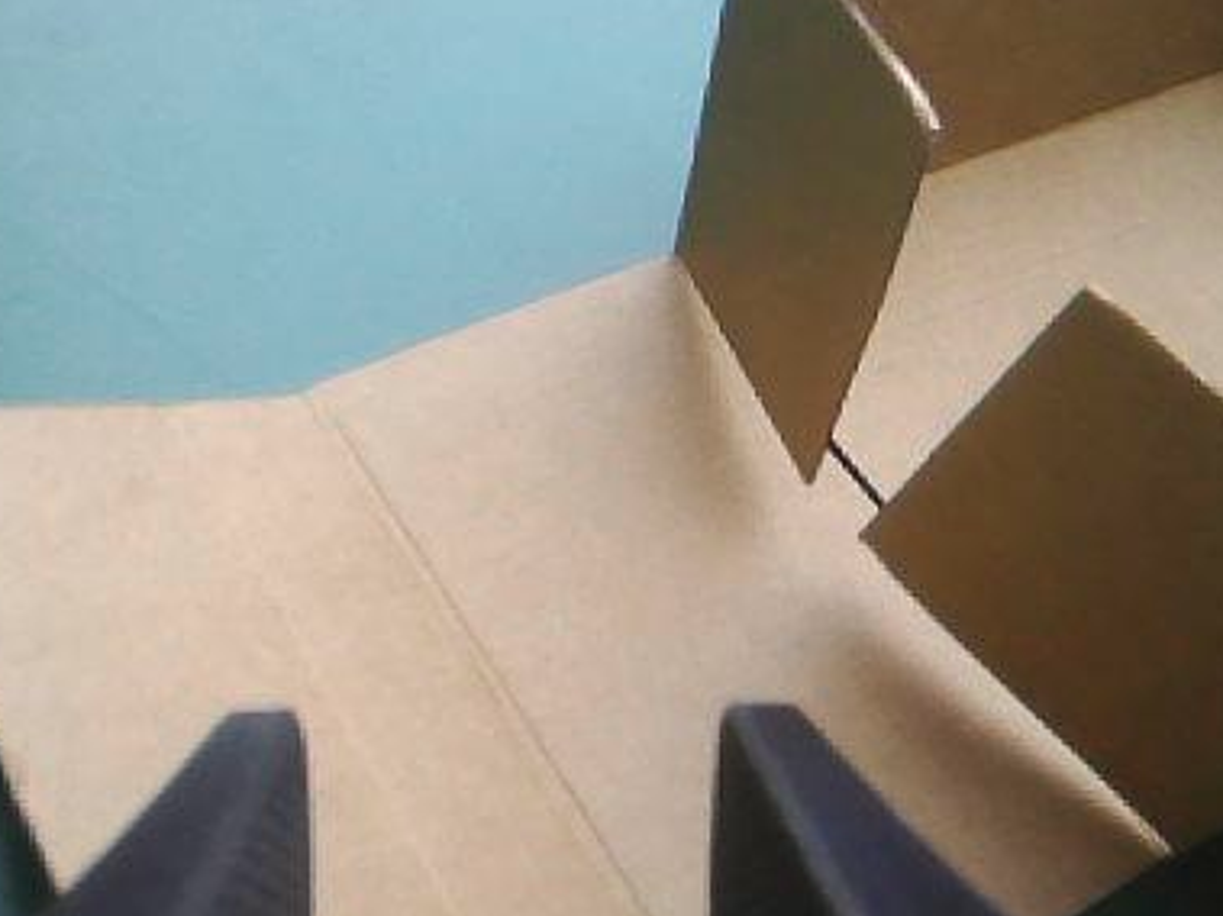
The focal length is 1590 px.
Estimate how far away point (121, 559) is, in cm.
29.4
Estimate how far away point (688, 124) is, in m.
0.414
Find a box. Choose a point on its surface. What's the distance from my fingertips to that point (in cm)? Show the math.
Where the fingertips would meet: at (527, 820), depth ≈ 12.0 cm
Box: at (1205, 62), depth ≈ 43.5 cm
Ahead = object depth − fingertip depth = 43.5 − 12.0 = 31.5 cm
Right of the fingertips ≈ 18.7 cm
Down from the fingertips ≈ -12.3 cm
Straight-line distance = √(ahead² + right² + down²) = √(31.5² + 18.7² + (-12.3)²) = 38.6 cm
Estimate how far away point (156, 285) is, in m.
0.357
